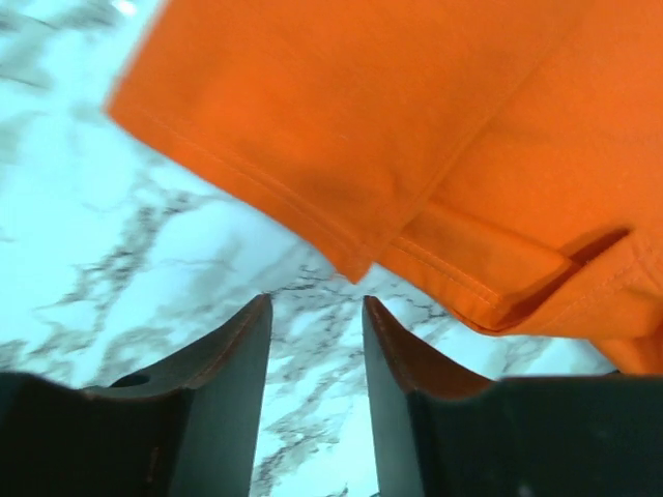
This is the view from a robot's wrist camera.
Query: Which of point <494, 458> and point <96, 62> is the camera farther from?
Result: point <96, 62>
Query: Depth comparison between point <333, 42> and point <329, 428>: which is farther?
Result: point <329, 428>
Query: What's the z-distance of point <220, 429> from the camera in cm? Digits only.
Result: 8.3
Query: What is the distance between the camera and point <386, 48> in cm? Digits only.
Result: 16.4
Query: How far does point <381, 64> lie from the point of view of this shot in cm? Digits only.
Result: 16.6
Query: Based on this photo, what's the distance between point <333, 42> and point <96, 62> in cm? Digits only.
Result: 10.4
